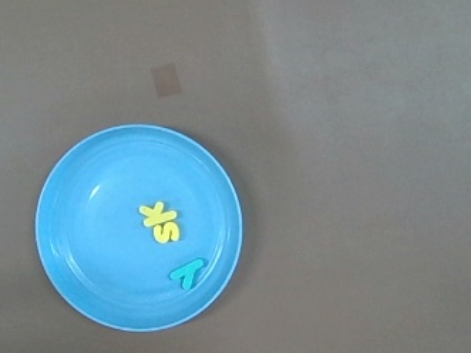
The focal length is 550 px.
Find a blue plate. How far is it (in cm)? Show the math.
Location: (108, 264)
Opposite edges: (36, 228), (242, 228)
Size in the image = 242 - 36 = 206 px
Physical size ≈ 19.8 cm
Depth = focal length * physical size / size in the image = 550 * 19.8 / 206 = 52.9 cm
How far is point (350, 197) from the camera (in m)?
0.533
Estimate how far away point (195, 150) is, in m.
0.521
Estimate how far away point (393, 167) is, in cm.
52.8
